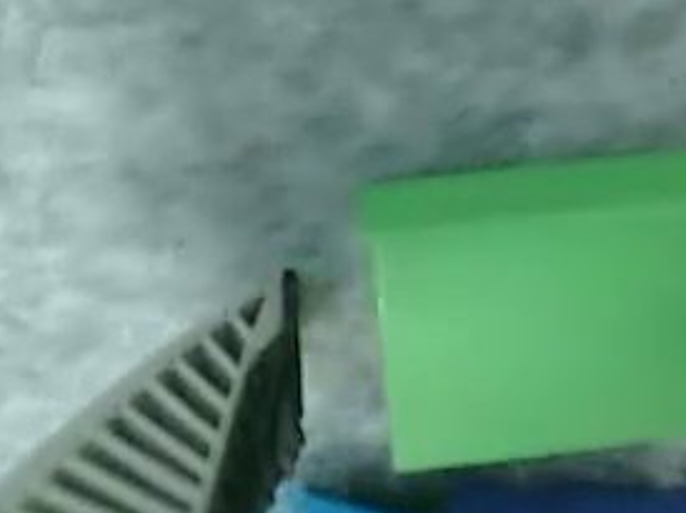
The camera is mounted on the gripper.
Operator: What distance is there between the green square at pixel (552, 304) and the surface at (499, 399)?
A) 14 mm
B) 62 mm
C) 29 mm
Robot: A
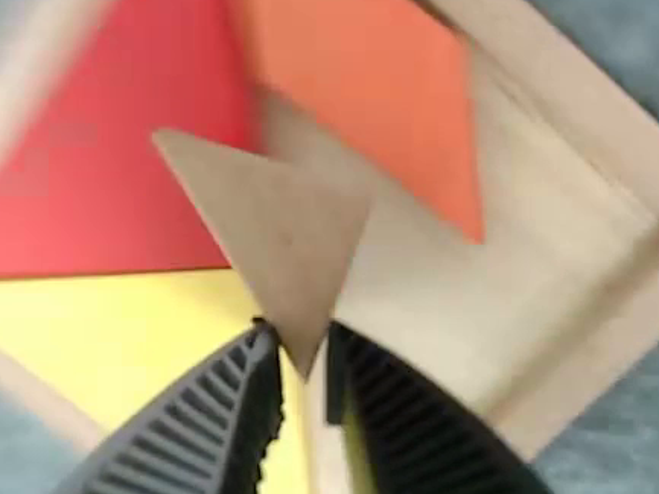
Operator: What distance is there between the surface at (63, 133) and the tray at pixel (609, 321)?
A) 51 mm
B) 75 mm
C) 112 mm
Robot: C
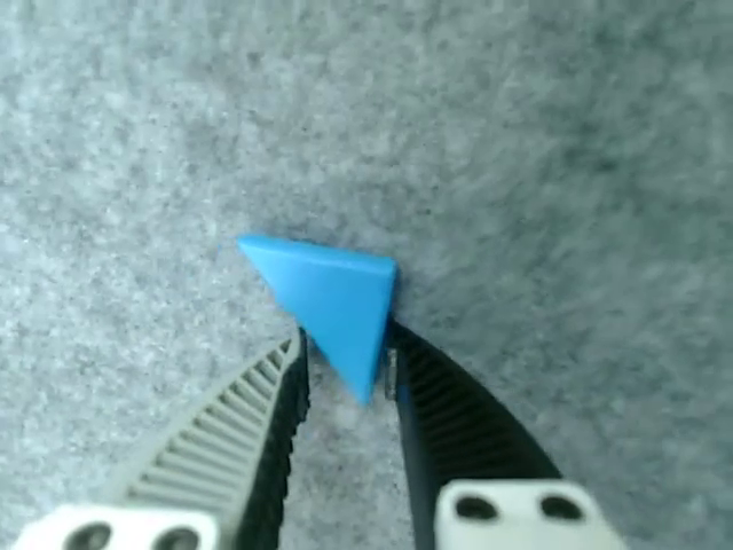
Operator: What distance is there between the light blue triangle at pixel (325, 293) and the surface at (196, 175)?
A) 51 mm
B) 36 mm
C) 74 mm
Robot: A
